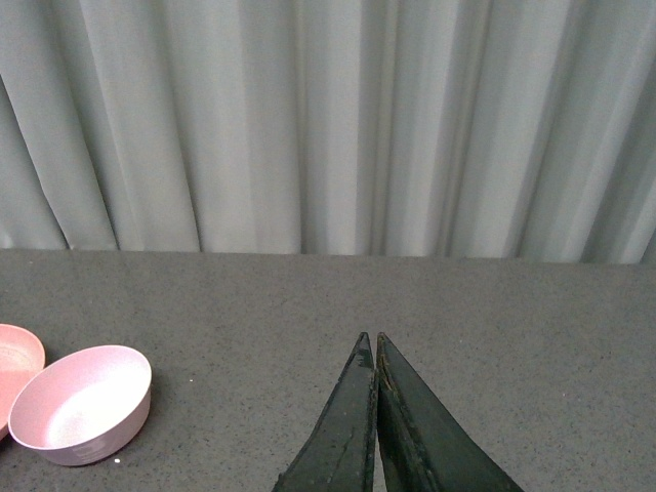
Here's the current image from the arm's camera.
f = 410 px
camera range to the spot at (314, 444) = 65 millimeters
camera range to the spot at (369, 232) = 710 millimeters
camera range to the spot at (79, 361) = 428 millimeters
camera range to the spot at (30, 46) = 526 millimeters
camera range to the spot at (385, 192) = 691 millimeters
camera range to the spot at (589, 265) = 686 millimeters
